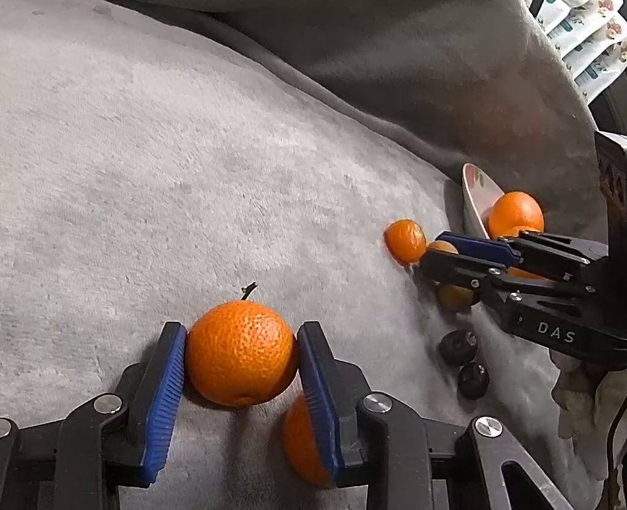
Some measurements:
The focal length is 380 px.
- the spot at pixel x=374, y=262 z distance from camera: 21.7 cm
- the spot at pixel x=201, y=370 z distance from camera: 10.4 cm
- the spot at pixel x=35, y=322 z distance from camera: 8.9 cm
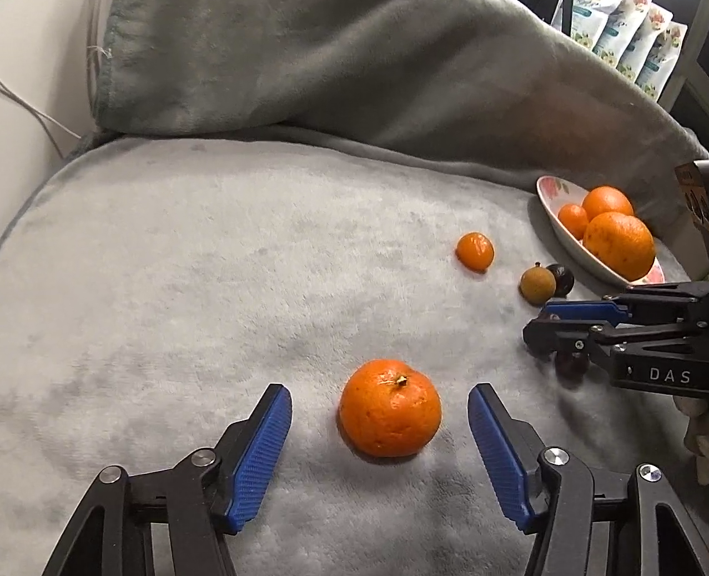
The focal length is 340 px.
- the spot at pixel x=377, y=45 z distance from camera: 23.2 cm
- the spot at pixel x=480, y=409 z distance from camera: 9.9 cm
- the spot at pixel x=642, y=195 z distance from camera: 35.1 cm
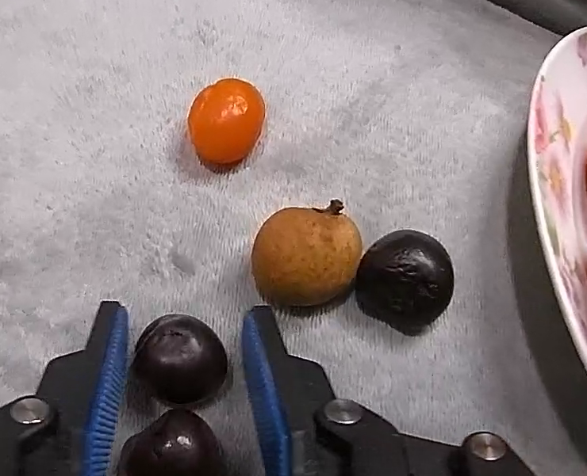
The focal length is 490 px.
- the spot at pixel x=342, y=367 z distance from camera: 12.8 cm
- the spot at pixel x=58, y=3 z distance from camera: 18.4 cm
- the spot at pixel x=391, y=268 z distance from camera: 12.4 cm
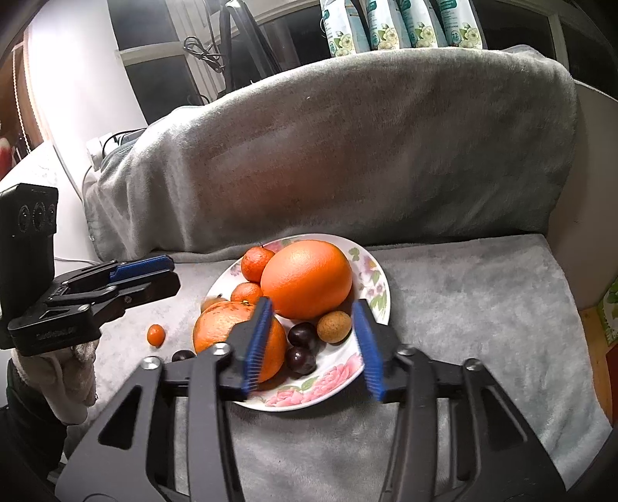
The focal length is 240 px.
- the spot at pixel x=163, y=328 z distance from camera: 24.8 cm
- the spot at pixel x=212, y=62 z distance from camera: 22.7 cm
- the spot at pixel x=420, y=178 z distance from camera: 19.0 cm
